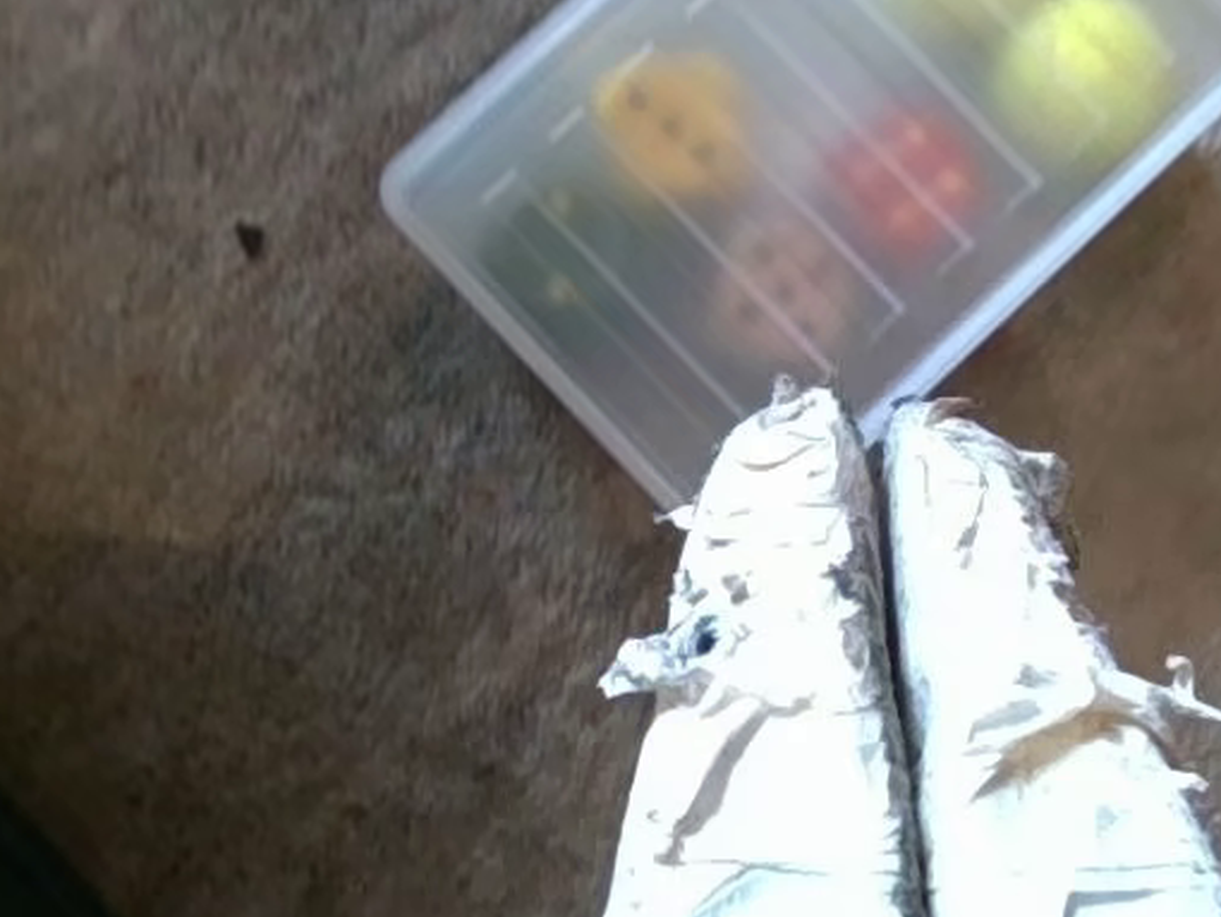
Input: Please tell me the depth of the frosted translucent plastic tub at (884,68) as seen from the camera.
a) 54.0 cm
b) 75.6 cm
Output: a
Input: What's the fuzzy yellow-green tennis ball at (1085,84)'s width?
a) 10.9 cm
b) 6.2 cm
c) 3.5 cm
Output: b
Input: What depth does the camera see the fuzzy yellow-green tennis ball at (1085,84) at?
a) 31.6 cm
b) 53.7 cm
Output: b
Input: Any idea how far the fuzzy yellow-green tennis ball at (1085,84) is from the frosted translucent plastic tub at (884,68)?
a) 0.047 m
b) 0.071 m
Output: b
